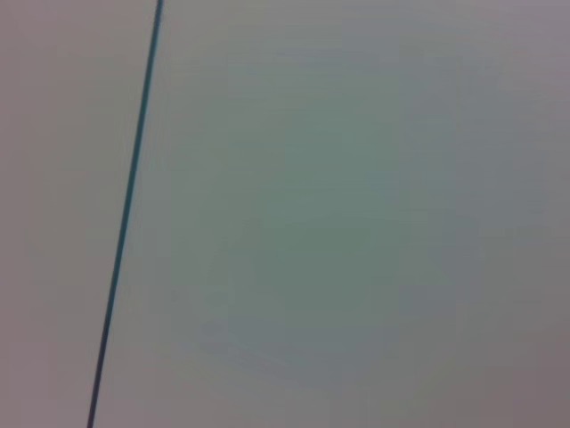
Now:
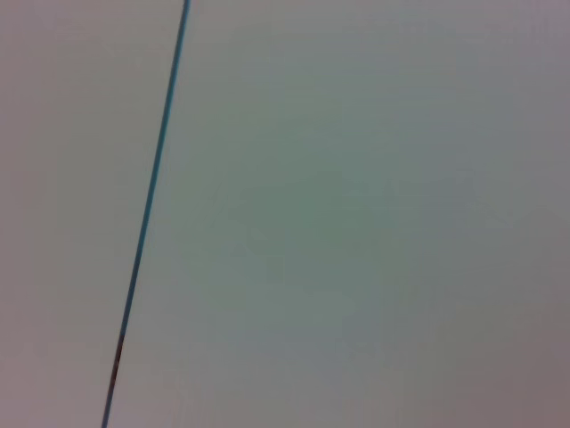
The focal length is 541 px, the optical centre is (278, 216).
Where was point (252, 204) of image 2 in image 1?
[217, 296]
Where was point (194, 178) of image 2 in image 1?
[156, 274]
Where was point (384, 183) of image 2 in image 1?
[350, 266]
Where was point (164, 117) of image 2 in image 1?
[123, 214]
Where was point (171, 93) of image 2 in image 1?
[129, 190]
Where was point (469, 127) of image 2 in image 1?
[431, 206]
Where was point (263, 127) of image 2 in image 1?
[225, 217]
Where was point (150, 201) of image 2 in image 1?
[111, 300]
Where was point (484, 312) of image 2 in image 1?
[462, 391]
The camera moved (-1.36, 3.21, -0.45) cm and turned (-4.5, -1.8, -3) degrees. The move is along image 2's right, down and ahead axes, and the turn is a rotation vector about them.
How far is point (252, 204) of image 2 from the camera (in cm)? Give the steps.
Match in image 1: (217, 296)
Lens distortion: small
Corrected for the turn = (217, 296) rotated by (4.5, 1.8, 3) degrees = (232, 250)
Parallax in y = 250 - 204 = 46 px
Pixels from centre = 250 - 216 = 34 px
Depth = (focal length * move down - pixels from centre * move ahead) / parallax = (541 * 3.21 - 34 * (-0.45)) / 46 = (1736.61 - (-15.3)) / 46 = 1751.91 / 46 = 38.1 cm
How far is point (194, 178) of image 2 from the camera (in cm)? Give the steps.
Match in image 1: (156, 274)
Lens distortion: small
Corrected for the turn = (156, 274) rotated by (4.5, 1.8, 3) degrees = (173, 225)
Parallax in y = 225 - 178 = 47 px
Pixels from centre = 225 - 216 = 9 px
Depth = (focal length * move down - pixels from centre * move ahead) / parallax = (541 * 3.21 - 9 * (-0.45)) / 47 = (1736.61 - (-4.05)) / 47 = 1740.66 / 47 = 37.0 cm
